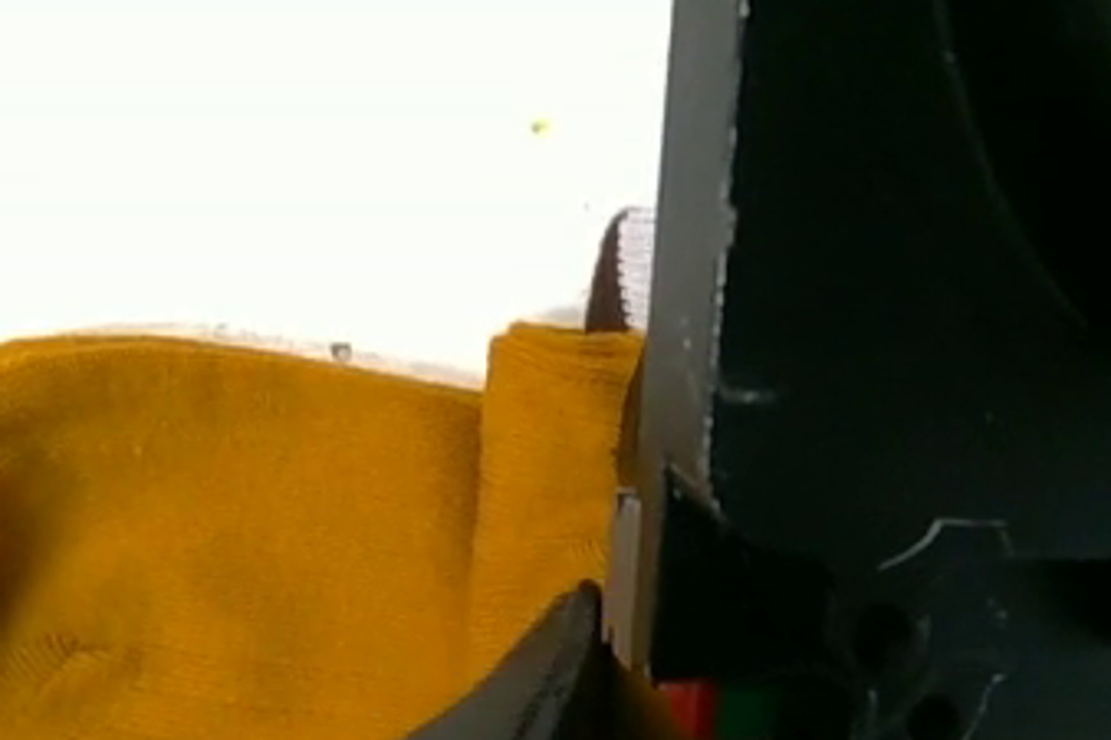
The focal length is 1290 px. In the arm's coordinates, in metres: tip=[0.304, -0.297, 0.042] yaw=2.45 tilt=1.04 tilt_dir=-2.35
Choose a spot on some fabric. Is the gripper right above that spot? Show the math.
Fabric: at (119, 590)
Spot straight below the gripper: (642, 628)
Error right in the image: about -0.069 m
Error up in the image: about 0.004 m
Image right, in the arm's axes = (cos(yaw), sin(yaw)) = (cos(2.45), sin(2.45)) = (-0.770, 0.638)
Image up, in the arm's axes = (-sin(yaw), cos(yaw)) = (-0.638, -0.770)
Move = error right * image right + error up * image up = -0.069 * (-0.770, 0.638) + 0.004 * (-0.638, -0.770) = (0.051, -0.047) m
New position = tip + move = (0.304, -0.297) + (0.051, -0.047) = (0.355, -0.344) m
Distance to move = sqrt(0.051^2 + (-0.047)^2) = 0.069 m
Lined up (within 0.02 m)? 0.069 >= 0.02, so no
